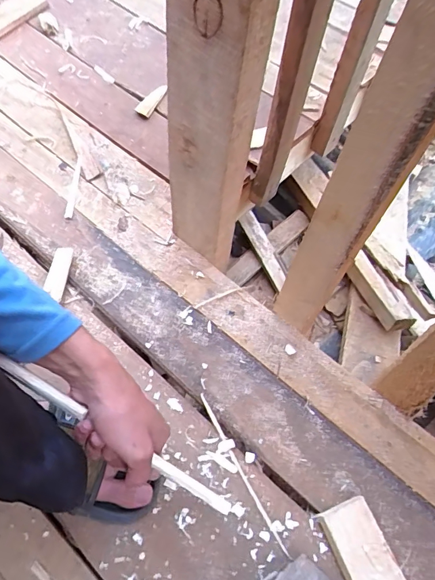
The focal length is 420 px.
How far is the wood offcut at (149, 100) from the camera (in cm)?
78.3
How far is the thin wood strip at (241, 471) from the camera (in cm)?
48.3
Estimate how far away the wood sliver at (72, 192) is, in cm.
67.6
